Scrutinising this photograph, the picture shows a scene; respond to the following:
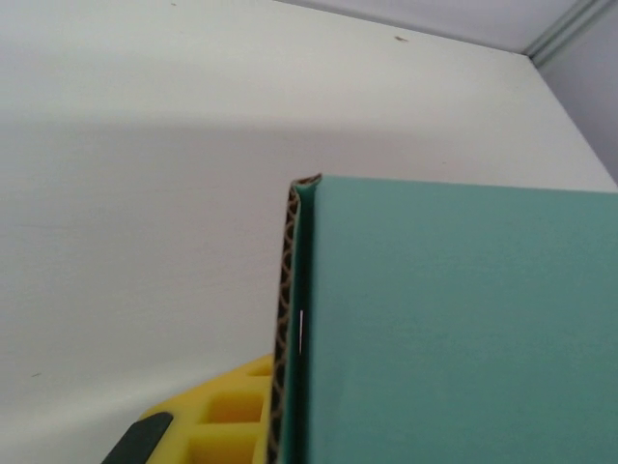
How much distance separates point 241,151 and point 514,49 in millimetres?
626

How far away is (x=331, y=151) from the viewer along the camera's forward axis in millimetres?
313

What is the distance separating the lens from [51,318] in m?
0.177

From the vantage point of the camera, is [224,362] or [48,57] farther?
[48,57]

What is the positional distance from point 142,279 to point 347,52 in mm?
312

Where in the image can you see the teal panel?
[454, 329]

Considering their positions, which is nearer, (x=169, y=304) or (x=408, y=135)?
(x=169, y=304)

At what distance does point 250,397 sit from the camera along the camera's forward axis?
71 millimetres

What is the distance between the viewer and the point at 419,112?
15.79 inches

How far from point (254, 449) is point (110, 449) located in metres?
0.146

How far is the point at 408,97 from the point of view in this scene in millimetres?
405

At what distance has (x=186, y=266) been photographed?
0.217m

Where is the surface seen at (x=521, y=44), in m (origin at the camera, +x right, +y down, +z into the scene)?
(0.380, -0.329, 0.661)

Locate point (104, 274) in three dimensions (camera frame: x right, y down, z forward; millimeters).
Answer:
(-105, 22, 196)

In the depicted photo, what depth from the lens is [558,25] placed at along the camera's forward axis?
644mm

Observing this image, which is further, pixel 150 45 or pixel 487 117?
pixel 487 117

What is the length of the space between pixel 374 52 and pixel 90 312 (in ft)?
1.236

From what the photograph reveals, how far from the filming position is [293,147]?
297mm
